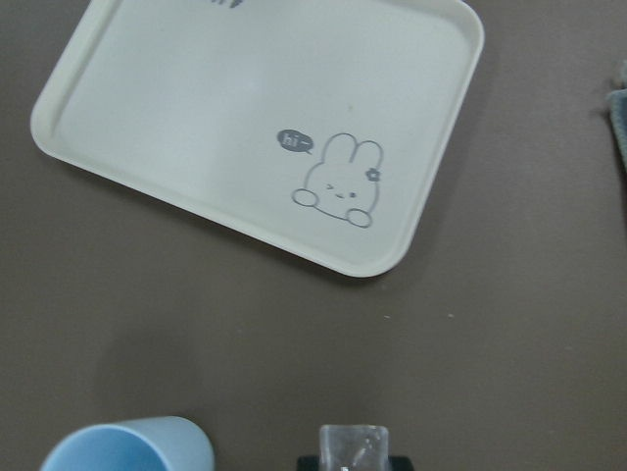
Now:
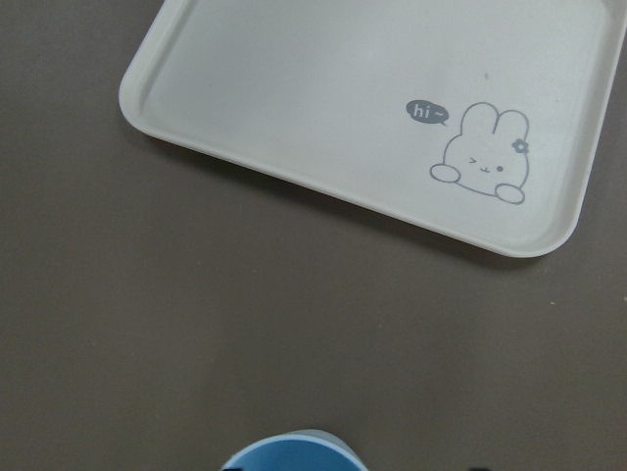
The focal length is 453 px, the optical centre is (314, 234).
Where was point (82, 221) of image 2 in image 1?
[0, 234]
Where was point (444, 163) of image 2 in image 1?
[305, 188]
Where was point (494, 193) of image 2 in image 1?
[345, 217]
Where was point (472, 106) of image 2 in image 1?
[335, 136]
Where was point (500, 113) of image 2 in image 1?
[358, 143]
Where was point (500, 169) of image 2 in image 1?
[353, 195]
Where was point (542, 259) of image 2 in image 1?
[381, 278]
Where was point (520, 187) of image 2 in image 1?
[368, 212]
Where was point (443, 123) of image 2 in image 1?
[308, 151]
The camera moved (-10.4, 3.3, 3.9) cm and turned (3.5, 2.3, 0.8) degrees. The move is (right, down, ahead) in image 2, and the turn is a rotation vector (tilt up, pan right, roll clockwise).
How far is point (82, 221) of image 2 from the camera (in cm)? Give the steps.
Same point in image 1: (0, 234)
Lens distortion: small
Without the rotation = (0, 234) rotated by (-3.5, -2.3, -0.8) degrees = (-28, 267)
Parallax in x = -28 - 82 = -110 px
Pixels from centre = -28 - 314 = -342 px
Depth = (focal length × move right - pixels from centre × move ahead) / parallax = (453 × (-10.4) - (-342) × 3.9) / (-110) = (-4711.2 - (-1333.8)) / (-110) = -3377.4 / (-110) = 30.7 cm
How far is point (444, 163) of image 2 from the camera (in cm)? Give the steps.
Same point in image 1: (305, 188)
Lens distortion: small
Without the rotation = (305, 188) rotated by (-3.5, -2.3, -0.8) degrees = (286, 216)
Parallax in x = 286 - 444 = -158 px
Pixels from centre = 286 - 314 = -28 px
Depth = (focal length × move right - pixels from centre × move ahead) / parallax = (453 × (-10.4) - (-28) × 3.9) / (-158) = (-4711.2 - (-109.2)) / (-158) = -4602 / (-158) = 29.1 cm
